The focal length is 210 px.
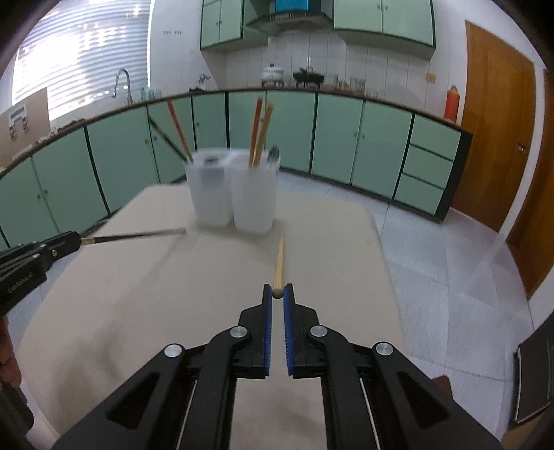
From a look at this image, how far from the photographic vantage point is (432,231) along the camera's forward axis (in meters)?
1.252

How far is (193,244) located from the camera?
0.326 meters

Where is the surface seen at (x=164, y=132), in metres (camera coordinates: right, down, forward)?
(-0.869, -0.796, 1.330)

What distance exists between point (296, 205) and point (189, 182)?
216mm

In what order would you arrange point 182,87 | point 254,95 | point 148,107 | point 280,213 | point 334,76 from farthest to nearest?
point 182,87, point 254,95, point 334,76, point 148,107, point 280,213

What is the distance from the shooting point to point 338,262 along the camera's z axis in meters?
0.305

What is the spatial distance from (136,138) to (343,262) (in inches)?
61.54

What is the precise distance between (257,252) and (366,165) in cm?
144.0

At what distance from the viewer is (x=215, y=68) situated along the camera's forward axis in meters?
1.928

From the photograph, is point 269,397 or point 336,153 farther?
point 336,153

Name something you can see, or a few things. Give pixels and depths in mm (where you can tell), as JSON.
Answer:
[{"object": "black chopstick", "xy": [135, 236]}, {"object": "wooden chopstick", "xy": [279, 265]}, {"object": "white cups", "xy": [234, 194], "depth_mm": 315}]

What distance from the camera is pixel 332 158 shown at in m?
1.569

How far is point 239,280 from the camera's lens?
274mm

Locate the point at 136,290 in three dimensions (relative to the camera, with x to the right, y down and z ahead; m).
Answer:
(-0.198, 0.077, 0.244)

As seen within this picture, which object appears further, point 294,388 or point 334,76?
point 334,76

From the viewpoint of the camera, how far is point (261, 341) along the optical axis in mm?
76

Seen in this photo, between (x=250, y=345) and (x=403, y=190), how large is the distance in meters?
1.668

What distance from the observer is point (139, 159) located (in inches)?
49.01
